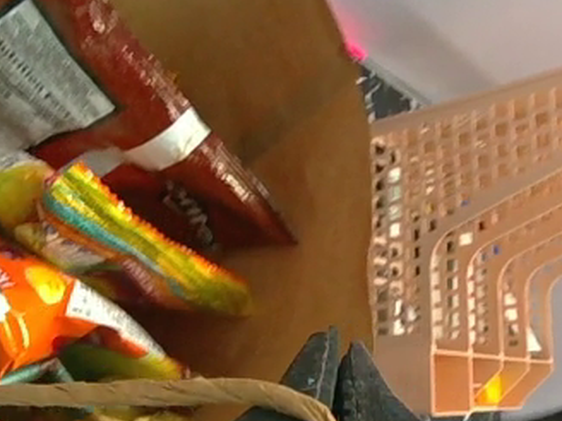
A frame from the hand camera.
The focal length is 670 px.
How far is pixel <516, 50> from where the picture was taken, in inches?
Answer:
31.4
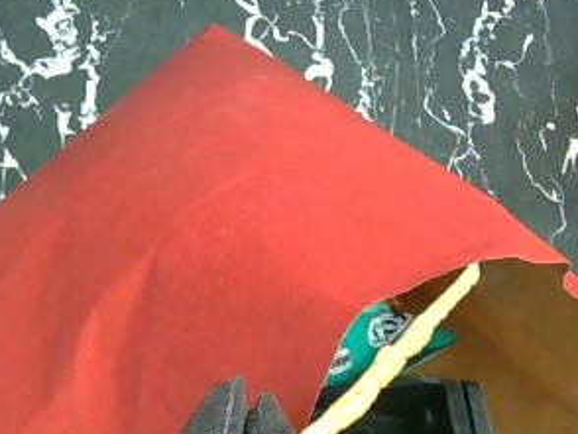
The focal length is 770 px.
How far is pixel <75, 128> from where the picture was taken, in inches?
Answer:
19.0
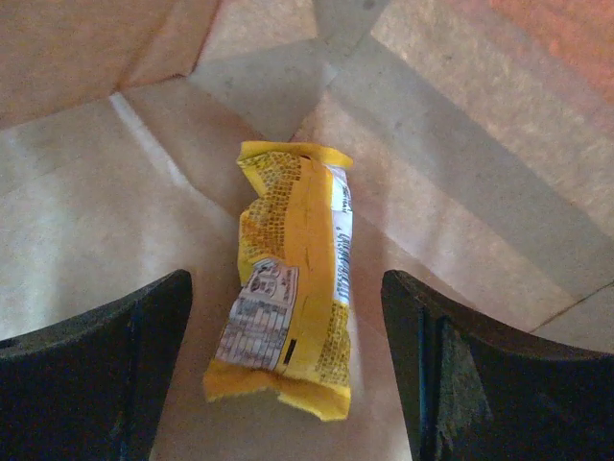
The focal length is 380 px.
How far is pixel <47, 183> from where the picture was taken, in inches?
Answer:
6.1
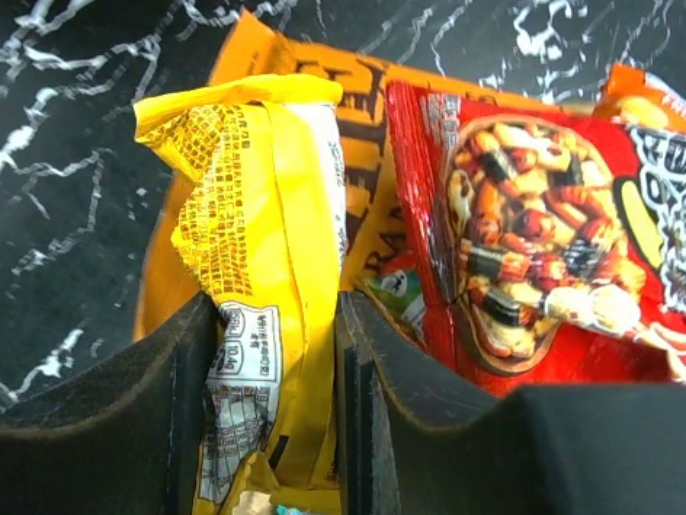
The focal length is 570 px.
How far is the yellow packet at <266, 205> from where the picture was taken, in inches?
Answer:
5.3
